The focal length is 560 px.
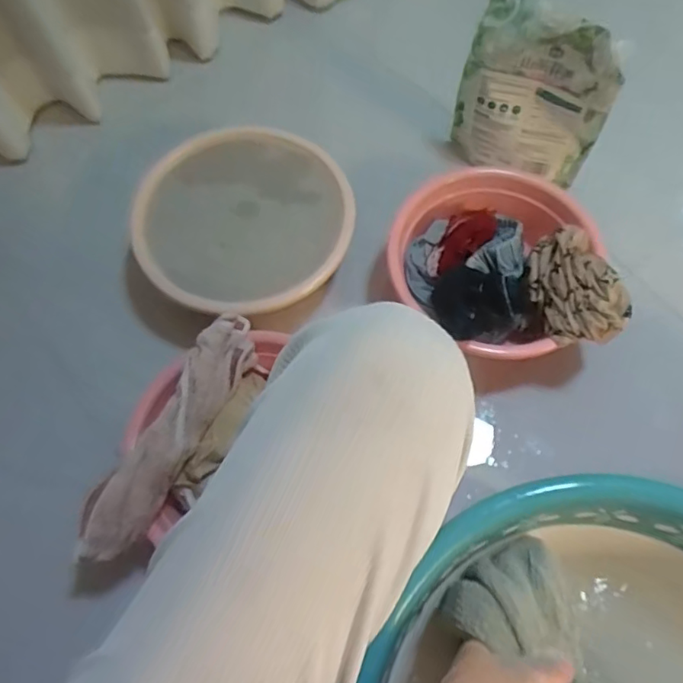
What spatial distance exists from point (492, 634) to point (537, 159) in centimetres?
78.4

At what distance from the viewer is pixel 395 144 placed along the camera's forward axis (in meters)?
1.489

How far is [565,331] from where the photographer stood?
738 millimetres

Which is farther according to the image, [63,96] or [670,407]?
[63,96]

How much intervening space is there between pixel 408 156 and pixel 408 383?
133.0 centimetres

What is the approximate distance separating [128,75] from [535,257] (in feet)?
2.857

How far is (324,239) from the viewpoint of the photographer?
854 millimetres

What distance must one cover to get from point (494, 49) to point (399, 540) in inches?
30.43

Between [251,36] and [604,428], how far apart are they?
102.7cm

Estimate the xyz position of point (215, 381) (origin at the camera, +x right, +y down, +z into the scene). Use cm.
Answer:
(-15.3, 4.8, 67.9)

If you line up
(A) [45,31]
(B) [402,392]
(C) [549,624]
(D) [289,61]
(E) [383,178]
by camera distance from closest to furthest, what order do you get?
(B) [402,392] < (C) [549,624] < (A) [45,31] < (D) [289,61] < (E) [383,178]

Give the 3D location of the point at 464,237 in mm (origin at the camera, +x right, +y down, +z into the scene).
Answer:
(179, -152, 818)

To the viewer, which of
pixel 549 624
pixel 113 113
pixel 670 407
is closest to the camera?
pixel 549 624

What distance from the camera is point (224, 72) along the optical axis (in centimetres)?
119.6

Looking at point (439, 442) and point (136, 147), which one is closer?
point (439, 442)

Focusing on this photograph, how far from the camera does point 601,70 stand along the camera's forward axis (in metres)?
0.768

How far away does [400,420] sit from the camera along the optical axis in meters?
0.303

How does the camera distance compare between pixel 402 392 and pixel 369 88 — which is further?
pixel 369 88

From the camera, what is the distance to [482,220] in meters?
0.833

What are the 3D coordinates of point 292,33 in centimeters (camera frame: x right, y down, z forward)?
(-10.7, -67.3, 122.7)

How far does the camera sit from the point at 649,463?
0.853 meters

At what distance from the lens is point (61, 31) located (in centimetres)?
97.8

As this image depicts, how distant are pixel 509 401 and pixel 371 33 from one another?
0.940 m
